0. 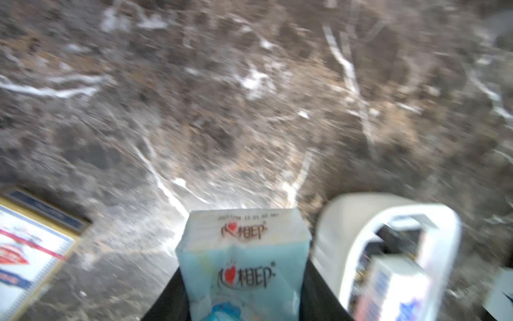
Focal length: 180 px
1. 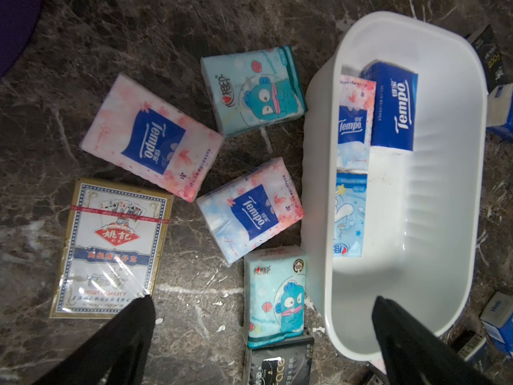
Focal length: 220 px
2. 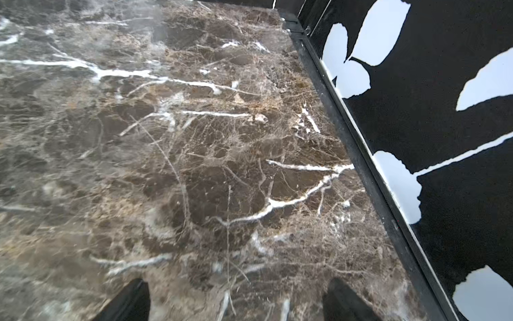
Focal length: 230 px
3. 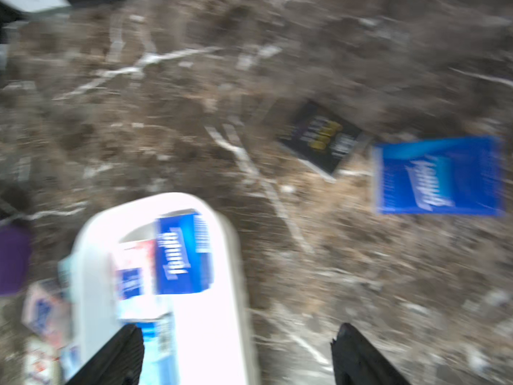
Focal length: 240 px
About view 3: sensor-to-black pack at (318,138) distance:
22.4cm
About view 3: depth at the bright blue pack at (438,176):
19.1cm
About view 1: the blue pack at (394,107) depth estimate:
18.9cm
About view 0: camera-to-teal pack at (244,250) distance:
6.3cm
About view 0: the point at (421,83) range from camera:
24.0cm
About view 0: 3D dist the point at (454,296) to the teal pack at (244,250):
60.1cm
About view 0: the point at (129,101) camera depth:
14.5cm
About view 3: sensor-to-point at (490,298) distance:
20.0cm
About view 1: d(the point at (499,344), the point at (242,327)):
39.8cm
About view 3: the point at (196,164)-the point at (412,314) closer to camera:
the point at (412,314)
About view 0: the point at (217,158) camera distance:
17.5cm
